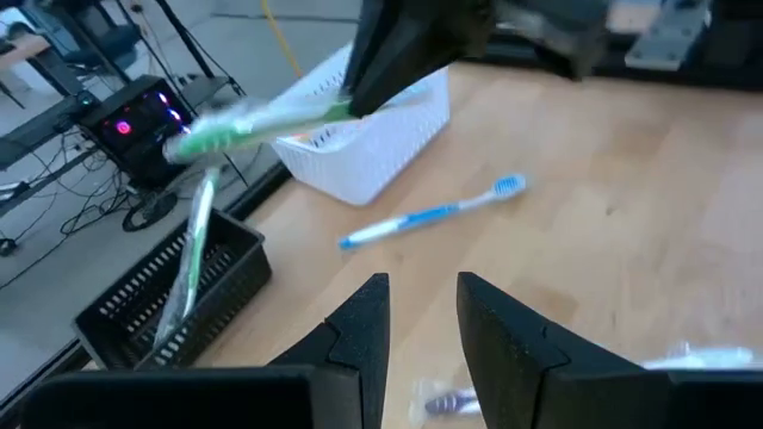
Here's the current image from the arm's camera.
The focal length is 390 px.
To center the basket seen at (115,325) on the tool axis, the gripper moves 0.264 m to the left and 0.162 m down.
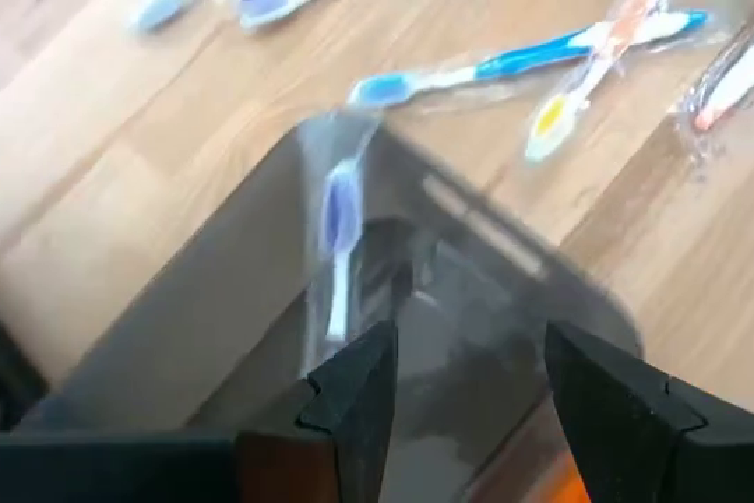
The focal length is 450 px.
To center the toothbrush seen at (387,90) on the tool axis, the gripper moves 0.032 m to the left and 0.056 m up.
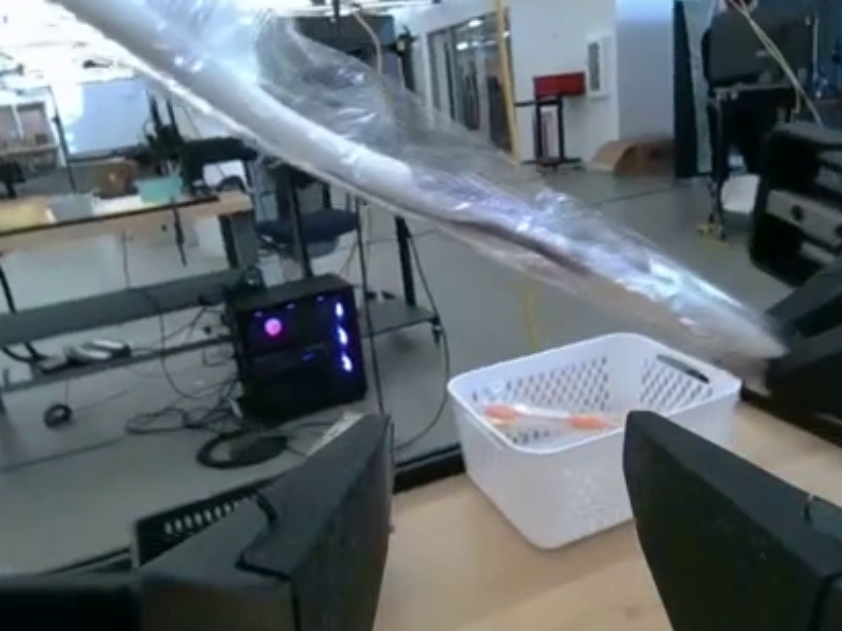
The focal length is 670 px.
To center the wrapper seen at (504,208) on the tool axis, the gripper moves 0.000 m to the left and 0.035 m up.
